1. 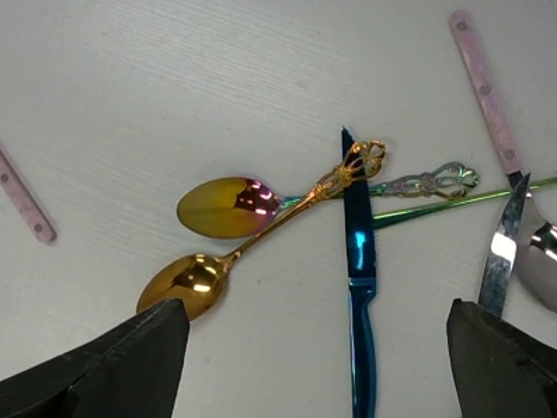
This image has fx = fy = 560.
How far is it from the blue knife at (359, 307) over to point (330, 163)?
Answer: 102 millimetres
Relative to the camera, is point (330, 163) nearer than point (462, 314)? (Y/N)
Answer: N
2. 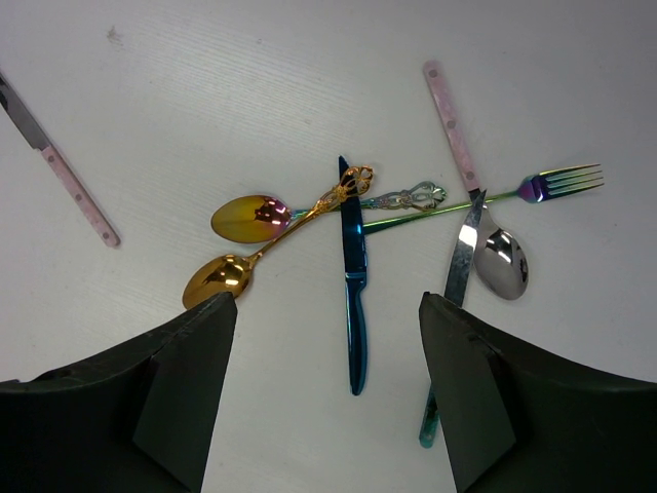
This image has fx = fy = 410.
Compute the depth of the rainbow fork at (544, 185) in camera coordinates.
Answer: 339 millimetres
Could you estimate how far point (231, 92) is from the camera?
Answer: 368 millimetres
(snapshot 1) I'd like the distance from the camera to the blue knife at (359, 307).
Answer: 377 millimetres
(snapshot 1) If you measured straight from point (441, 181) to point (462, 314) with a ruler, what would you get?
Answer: 255 millimetres
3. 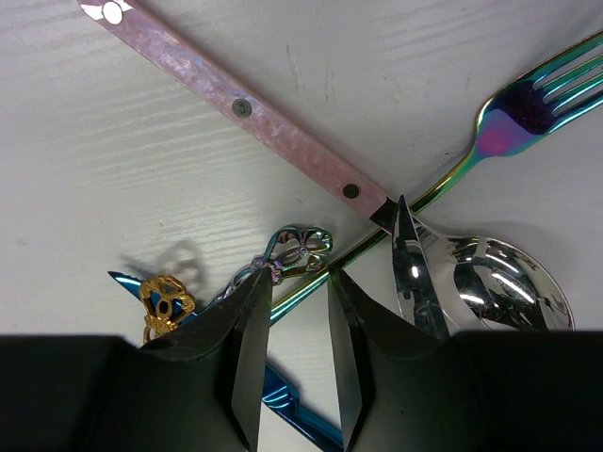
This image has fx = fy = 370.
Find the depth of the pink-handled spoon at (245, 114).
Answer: 128 millimetres
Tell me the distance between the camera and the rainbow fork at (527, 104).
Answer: 119 millimetres
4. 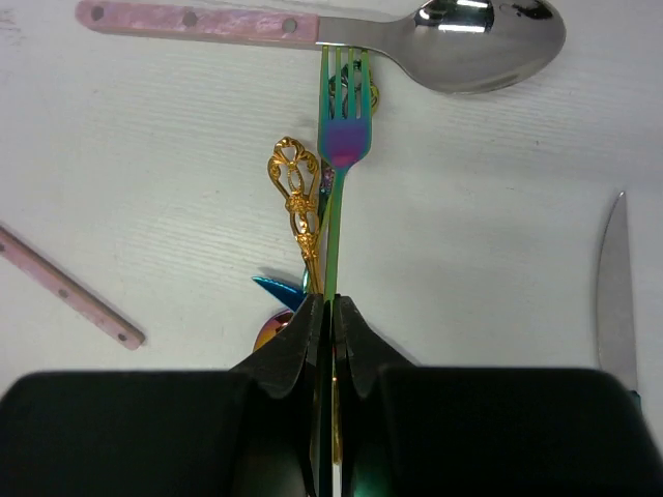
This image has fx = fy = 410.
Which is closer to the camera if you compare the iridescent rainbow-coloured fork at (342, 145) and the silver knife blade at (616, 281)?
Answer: the iridescent rainbow-coloured fork
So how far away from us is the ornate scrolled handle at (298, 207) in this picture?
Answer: 209 millimetres
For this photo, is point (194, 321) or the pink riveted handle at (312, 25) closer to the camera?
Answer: the pink riveted handle at (312, 25)
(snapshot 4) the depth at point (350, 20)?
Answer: 179 millimetres
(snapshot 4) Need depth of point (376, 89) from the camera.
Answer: 187 millimetres
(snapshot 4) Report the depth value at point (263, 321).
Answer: 252 millimetres
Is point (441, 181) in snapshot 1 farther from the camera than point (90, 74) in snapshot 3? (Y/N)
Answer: Y
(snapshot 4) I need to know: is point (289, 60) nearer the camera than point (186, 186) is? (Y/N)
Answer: Y
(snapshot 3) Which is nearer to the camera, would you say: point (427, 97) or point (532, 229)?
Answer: point (427, 97)
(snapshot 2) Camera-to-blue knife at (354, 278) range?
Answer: 362 millimetres
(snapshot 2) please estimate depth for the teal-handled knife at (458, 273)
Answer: 351 millimetres
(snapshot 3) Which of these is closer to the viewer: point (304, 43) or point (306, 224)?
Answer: point (304, 43)
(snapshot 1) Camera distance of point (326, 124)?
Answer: 389 millimetres
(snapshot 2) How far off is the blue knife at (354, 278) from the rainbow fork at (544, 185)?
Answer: 180 millimetres
